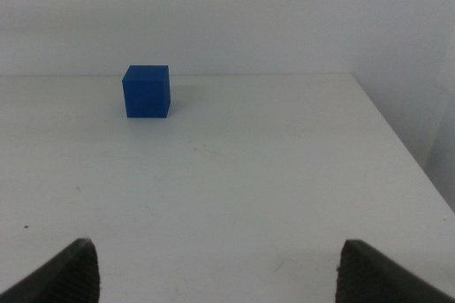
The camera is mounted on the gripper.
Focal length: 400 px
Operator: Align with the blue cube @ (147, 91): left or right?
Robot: left
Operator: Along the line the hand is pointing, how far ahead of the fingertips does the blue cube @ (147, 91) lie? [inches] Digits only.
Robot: 15.6
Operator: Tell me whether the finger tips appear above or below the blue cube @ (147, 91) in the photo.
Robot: below
